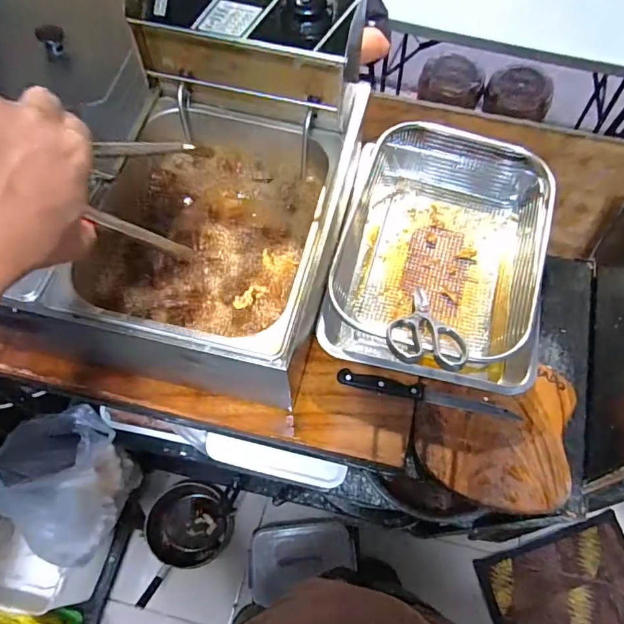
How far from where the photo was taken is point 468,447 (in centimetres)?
57.9

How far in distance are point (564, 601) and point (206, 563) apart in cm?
109.2

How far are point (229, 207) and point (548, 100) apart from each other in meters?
2.420

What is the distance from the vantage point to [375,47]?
1480 millimetres

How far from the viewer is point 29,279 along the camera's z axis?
0.536 m

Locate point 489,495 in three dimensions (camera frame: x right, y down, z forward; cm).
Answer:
(22.4, 23.2, 54.6)

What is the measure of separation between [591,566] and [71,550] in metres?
1.433

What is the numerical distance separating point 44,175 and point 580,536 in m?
1.647

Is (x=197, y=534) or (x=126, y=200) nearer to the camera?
(x=126, y=200)

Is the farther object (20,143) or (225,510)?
(225,510)

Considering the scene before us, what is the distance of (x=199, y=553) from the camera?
1.327 metres

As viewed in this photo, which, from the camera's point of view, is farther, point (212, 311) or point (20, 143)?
point (212, 311)

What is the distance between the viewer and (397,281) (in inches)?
27.75

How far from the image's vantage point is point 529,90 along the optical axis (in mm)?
2482

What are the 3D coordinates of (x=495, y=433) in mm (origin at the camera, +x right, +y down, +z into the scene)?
(245, 164, 587)

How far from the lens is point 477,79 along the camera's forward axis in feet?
8.374

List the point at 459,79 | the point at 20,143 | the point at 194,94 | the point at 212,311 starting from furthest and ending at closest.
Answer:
the point at 459,79 → the point at 194,94 → the point at 212,311 → the point at 20,143

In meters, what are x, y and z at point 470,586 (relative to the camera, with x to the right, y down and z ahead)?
(0.499, 0.866, 1.324)

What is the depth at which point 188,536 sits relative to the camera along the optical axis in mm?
1340

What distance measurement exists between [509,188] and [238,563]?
4.038 feet

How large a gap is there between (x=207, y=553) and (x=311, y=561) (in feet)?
1.133

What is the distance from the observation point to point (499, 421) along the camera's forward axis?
1.949 ft

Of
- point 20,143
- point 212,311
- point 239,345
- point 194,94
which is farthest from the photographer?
point 194,94
